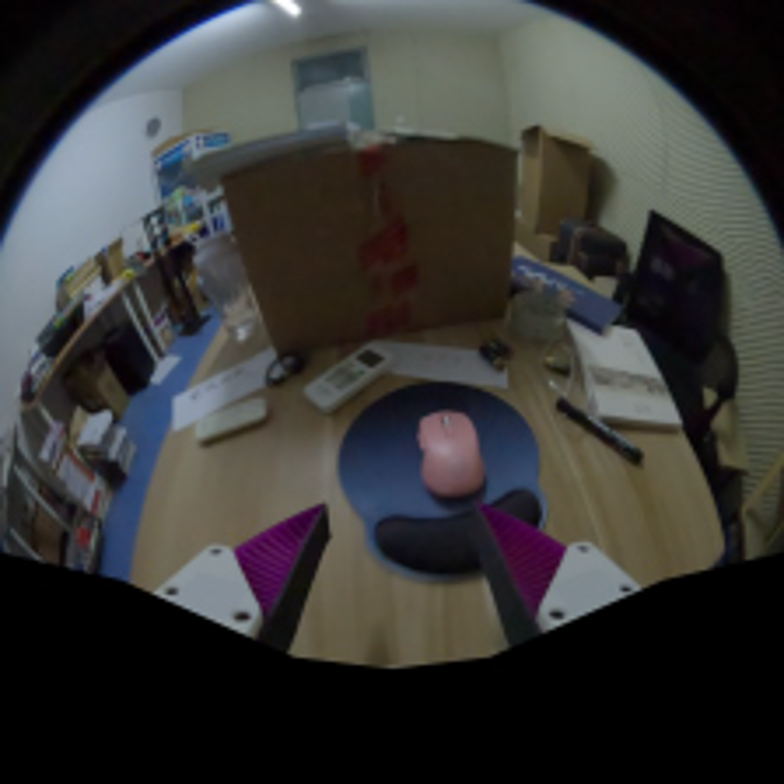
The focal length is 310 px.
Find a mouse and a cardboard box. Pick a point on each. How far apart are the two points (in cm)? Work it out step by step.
Mouse: pixel (453, 467), depth ≈ 28.2 cm
Cardboard box: pixel (337, 243), depth ≈ 37.6 cm
Offset in the image plane ≈ 30.3 cm
Depth offset = 37.6 - 28.2 = 9.4 cm
Straight-line distance = √(offset in the image plane² + depth offset²) = √(30.3² + 9.4²) = 31.7 cm
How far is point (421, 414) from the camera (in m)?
0.375
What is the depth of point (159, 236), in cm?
163.2
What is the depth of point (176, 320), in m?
2.199
